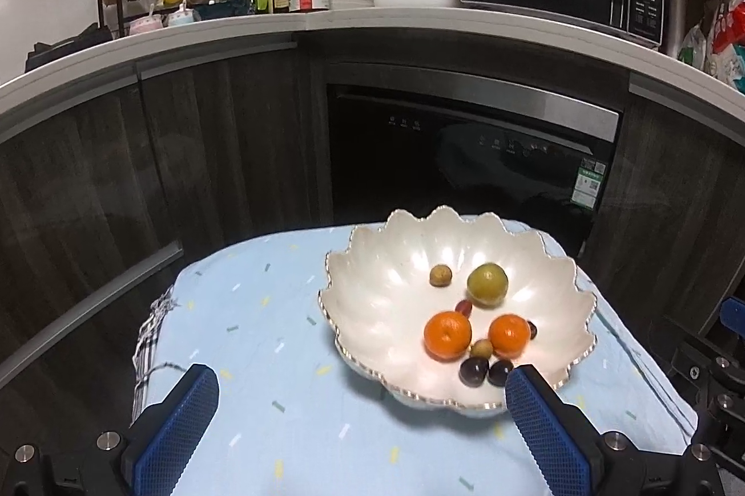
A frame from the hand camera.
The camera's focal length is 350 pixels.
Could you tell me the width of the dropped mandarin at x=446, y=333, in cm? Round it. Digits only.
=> 5
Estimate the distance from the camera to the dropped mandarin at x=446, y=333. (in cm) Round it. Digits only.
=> 32
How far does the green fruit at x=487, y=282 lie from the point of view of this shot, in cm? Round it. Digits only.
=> 37
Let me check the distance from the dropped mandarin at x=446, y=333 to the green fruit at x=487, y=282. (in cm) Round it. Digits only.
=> 9
